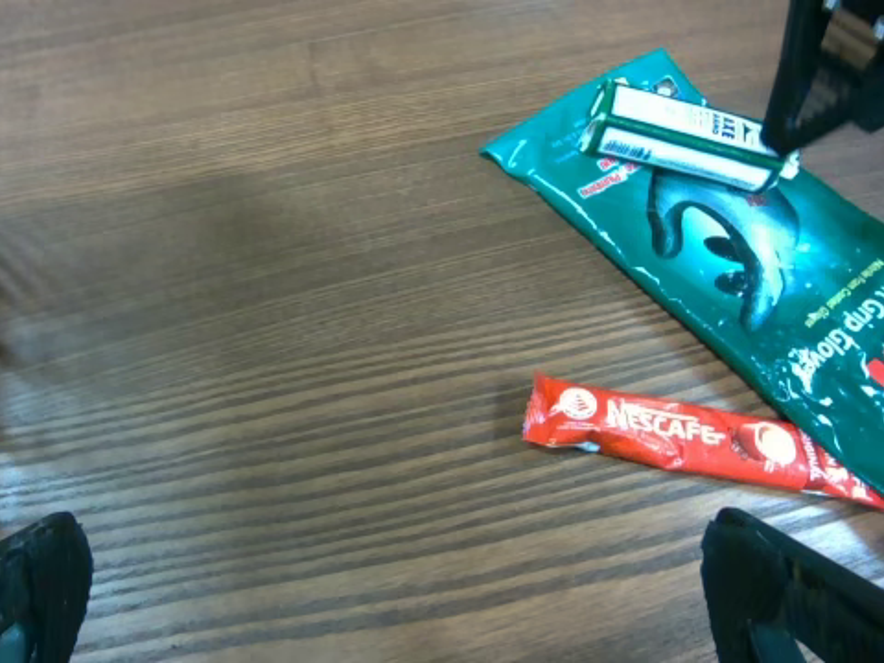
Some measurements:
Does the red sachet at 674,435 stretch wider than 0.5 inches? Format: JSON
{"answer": true}

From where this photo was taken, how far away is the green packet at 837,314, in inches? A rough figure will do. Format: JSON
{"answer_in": 11}

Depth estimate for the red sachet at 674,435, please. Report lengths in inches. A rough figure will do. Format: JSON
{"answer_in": 10}

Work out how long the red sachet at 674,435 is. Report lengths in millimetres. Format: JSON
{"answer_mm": 132}

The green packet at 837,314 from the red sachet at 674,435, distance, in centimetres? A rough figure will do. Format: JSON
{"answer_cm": 11}

